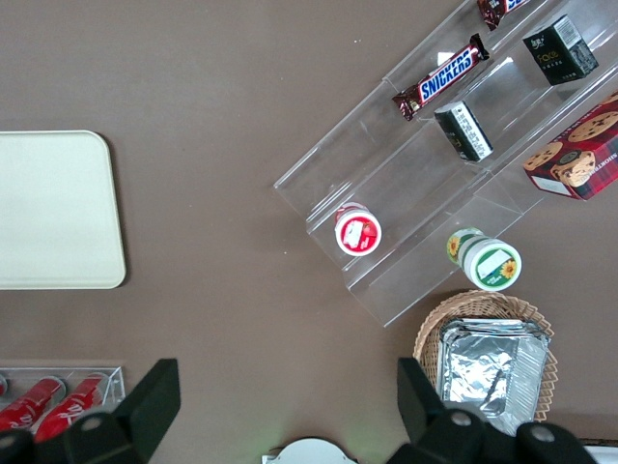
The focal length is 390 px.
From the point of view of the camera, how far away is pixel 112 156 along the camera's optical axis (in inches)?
23.09

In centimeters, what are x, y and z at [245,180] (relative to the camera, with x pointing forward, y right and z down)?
(59.3, -10.7, -7.6)

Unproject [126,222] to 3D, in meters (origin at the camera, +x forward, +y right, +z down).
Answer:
(0.613, -0.301, -0.010)

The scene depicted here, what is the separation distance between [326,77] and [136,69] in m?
0.274

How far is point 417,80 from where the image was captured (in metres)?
0.536

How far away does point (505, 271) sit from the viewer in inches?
15.22

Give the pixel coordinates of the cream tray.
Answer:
(58, 208)

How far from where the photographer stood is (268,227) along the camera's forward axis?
0.610 m

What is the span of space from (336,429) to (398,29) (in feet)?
2.197

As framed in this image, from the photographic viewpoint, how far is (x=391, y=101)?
1.829ft

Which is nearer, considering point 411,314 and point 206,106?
point 206,106

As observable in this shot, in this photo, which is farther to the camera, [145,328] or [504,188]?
[145,328]

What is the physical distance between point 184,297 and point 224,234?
13.2 cm

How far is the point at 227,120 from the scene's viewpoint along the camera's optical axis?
0.569m

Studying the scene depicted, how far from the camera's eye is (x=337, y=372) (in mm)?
673

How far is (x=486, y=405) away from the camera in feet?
2.012

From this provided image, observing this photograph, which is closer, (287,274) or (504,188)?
(504,188)

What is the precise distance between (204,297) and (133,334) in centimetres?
14.5
